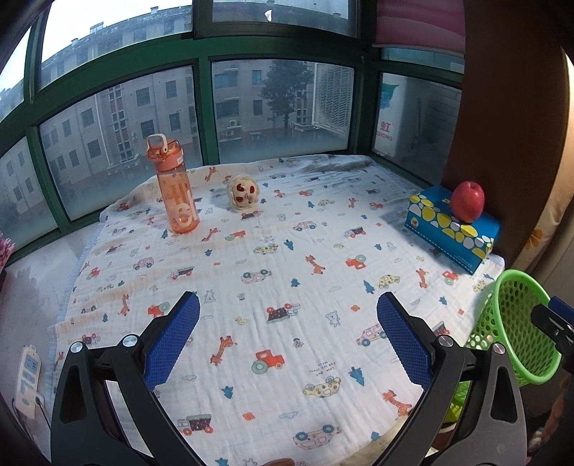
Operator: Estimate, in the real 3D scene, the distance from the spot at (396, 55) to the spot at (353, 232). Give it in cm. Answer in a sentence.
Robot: The distance separating the spot at (396, 55) and the spot at (353, 232) is roughly 72.6 centimetres.
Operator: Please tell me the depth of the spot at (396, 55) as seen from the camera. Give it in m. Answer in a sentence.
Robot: From where the picture was taken, the spot at (396, 55) is about 0.563 metres away.
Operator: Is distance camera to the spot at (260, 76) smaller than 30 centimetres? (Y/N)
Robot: N
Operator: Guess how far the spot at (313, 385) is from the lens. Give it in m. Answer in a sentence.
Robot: From the lens, the spot at (313, 385) is about 0.233 metres away.
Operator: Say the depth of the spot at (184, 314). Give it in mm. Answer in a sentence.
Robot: From where the picture was taken, the spot at (184, 314) is about 91 millimetres away.
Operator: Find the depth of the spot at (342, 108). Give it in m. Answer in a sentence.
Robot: The camera sees the spot at (342, 108) at a depth of 0.782 metres.
